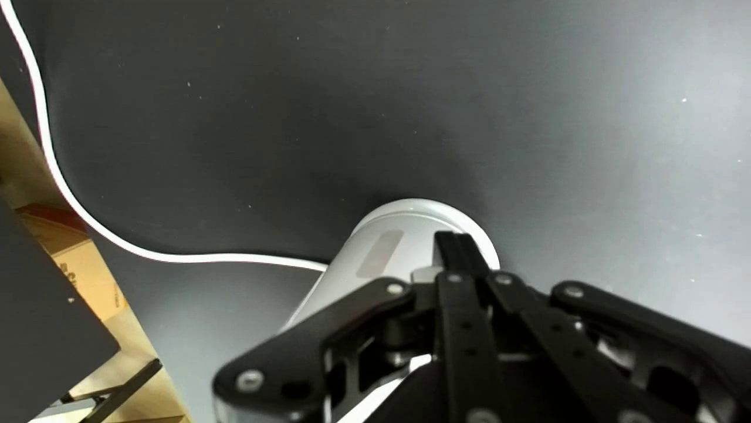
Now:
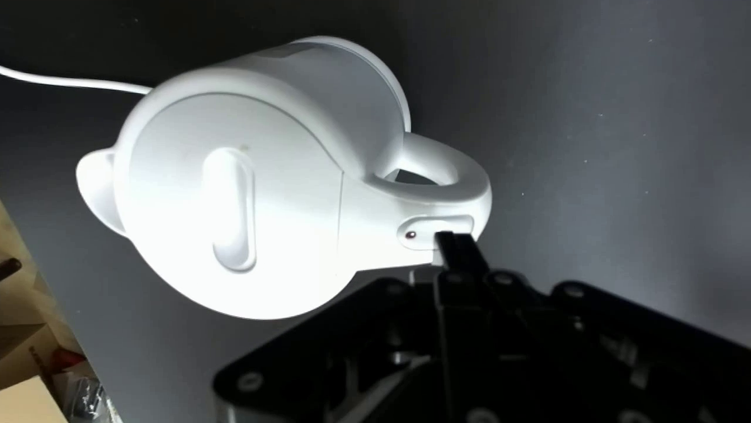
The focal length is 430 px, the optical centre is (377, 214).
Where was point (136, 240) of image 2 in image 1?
out of view
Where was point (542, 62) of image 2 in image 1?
[623, 194]
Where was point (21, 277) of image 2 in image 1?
[162, 375]
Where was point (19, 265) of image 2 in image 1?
[160, 365]
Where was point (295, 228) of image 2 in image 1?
out of view
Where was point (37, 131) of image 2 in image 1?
[180, 297]
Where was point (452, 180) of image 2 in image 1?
hidden
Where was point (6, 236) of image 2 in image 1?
[145, 341]
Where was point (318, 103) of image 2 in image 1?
hidden
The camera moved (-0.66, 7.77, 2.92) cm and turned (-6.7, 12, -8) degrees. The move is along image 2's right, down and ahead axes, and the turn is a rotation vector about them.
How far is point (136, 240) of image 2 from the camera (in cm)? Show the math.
In image 1: out of view, so can't triangulate
Estimated depth ≈ 21.0 cm
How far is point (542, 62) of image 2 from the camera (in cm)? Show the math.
In image 1: (623, 194)
Lens distortion: small
Corrected for the turn = (623, 194) rotated by (6.7, -12, 8) degrees = (520, 173)
Parallax in y = 173 - 62 = 111 px
Pixels from centre = 173 - 214 = -41 px
Depth = (focal length × move down - pixels from centre × move ahead) / parallax = (430 × 7.77 - (-41) × 2.92) / 111 = (3341.1 - (-119.72)) / 111 = 3460.82 / 111 = 31.2 cm
